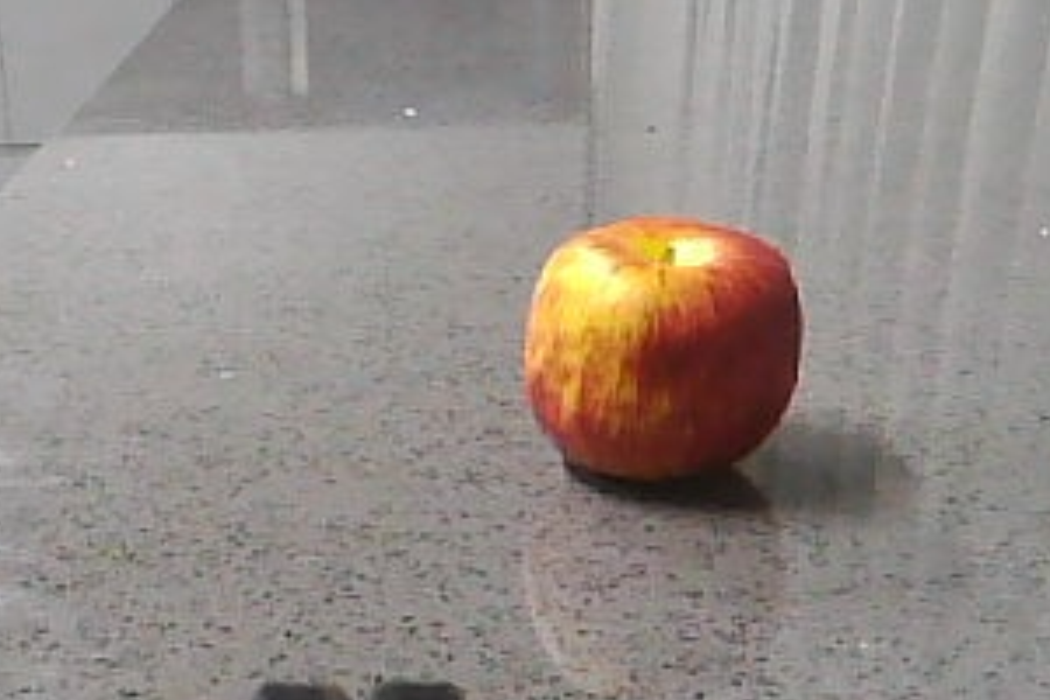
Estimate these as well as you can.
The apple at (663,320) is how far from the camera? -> about 16.8 inches
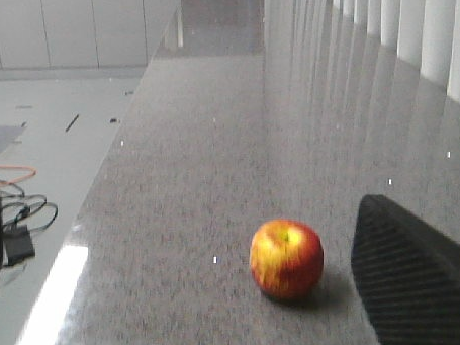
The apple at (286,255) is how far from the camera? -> about 18.5 inches
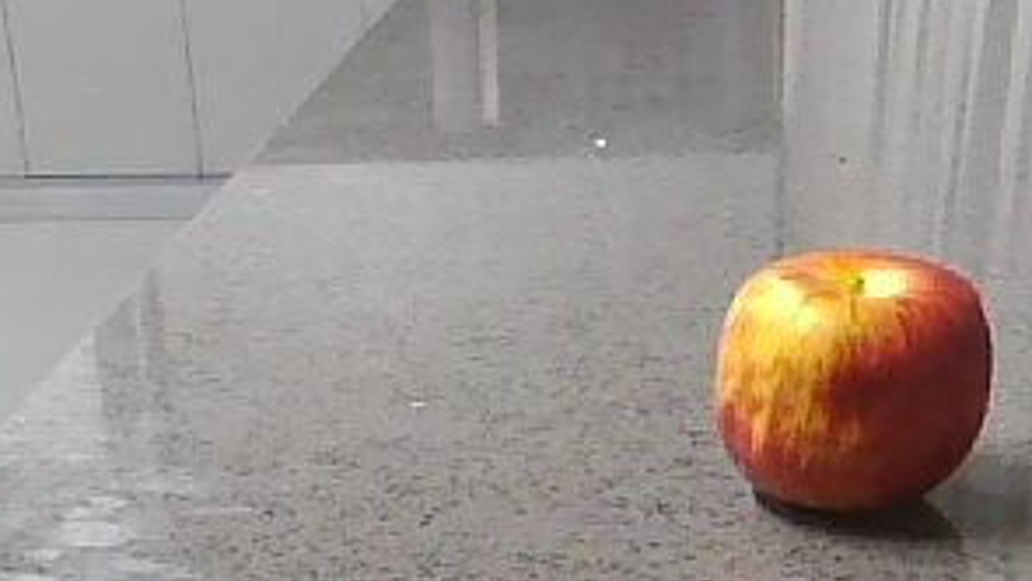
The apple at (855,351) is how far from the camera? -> about 16.9 inches
